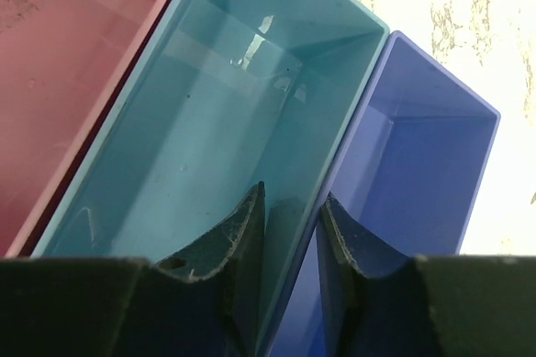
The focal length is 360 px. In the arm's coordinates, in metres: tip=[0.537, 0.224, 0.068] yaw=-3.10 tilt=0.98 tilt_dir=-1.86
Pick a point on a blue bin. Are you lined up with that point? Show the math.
Blue bin: pixel (230, 100)
Spot straight below the gripper: (287, 187)
Gap right in the image ≈ -0.014 m
Gap up in the image ≈ 0.040 m
Image right, in the arm's axes = (cos(yaw), sin(yaw)) = (cos(-3.10), sin(-3.10)) = (-0.999, -0.042)
Image up, in the arm's axes = (-sin(yaw), cos(yaw)) = (0.042, -0.999)
Move = gap right × image right + gap up × image up = -0.014 × (-0.999, -0.042) + 0.040 × (0.042, -0.999) = (0.016, -0.039) m
New position = tip + move = (0.537, 0.224) + (0.016, -0.039) = (0.553, 0.185) m
Distance to move = √(0.016² + (-0.039)²) = 0.042 m
Lined up (within 0.02 m)? 0.042 ≥ 0.02, so no
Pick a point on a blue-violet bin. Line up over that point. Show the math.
Blue-violet bin: pixel (422, 155)
Spot straight below the gripper: (287, 187)
Gap right in the image ≈ 0.080 m
Gap up in the image ≈ 0.013 m
Image right, in the arm's axes = (cos(yaw), sin(yaw)) = (cos(-3.10), sin(-3.10)) = (-0.999, -0.042)
Image up, in the arm's axes = (-sin(yaw), cos(yaw)) = (0.042, -0.999)
Move = gap right × image right + gap up × image up = 0.080 × (-0.999, -0.042) + 0.013 × (0.042, -0.999) = (-0.079, -0.016) m
New position = tip + move = (0.537, 0.224) + (-0.079, -0.016) = (0.458, 0.208) m
Distance to move = √((-0.079)² + (-0.016)²) = 0.081 m
Lined up to begin with (within 0.02 m)? 0.081 ≥ 0.02, so no
